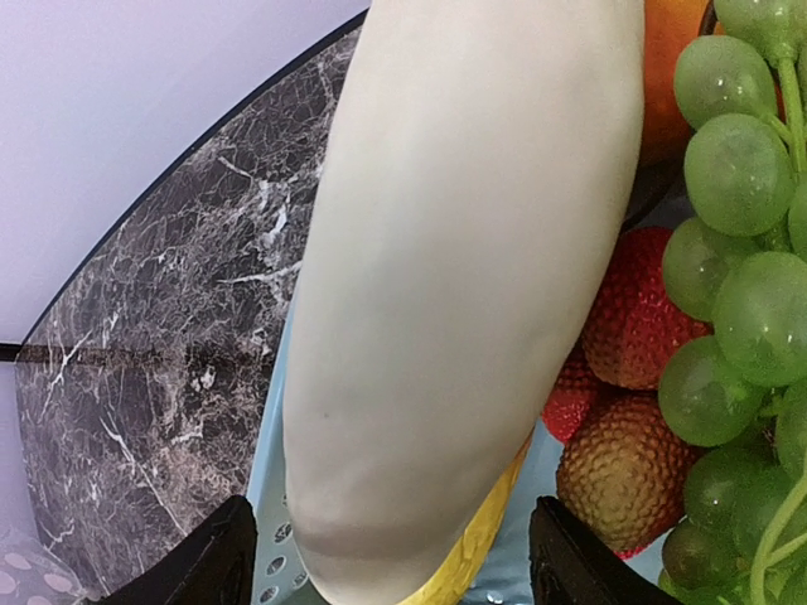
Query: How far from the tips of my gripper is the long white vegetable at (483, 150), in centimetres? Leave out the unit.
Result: 8.3
